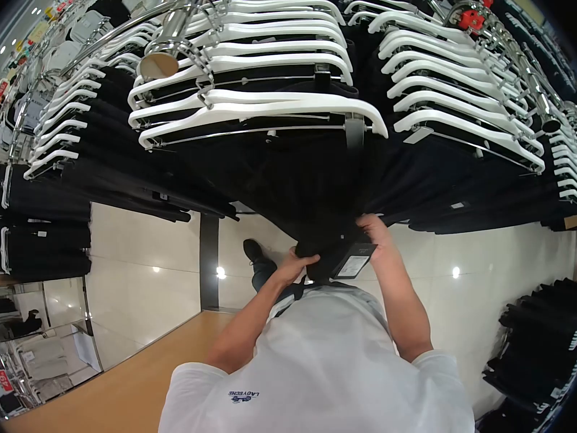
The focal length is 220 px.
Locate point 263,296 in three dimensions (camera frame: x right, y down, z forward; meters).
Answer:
(-0.059, 0.190, 0.499)

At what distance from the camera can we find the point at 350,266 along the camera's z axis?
15.21 inches

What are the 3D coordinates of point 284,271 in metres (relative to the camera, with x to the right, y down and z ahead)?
(-0.010, 0.130, 0.516)

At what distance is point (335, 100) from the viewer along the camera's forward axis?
19.8cm

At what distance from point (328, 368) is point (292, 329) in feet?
0.513

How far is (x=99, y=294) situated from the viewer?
1436mm

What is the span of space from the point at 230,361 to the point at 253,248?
1028 mm

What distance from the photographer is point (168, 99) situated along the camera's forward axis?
29.0 centimetres

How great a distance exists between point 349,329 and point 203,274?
131.2 centimetres

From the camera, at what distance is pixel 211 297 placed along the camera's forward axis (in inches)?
55.30

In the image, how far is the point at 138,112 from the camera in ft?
0.832

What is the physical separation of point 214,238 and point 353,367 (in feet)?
4.450

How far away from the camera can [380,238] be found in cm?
37.8

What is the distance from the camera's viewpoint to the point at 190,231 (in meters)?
1.448

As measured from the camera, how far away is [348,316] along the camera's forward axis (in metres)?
0.389

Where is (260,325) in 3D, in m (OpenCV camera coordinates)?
(-0.064, 0.253, 0.466)
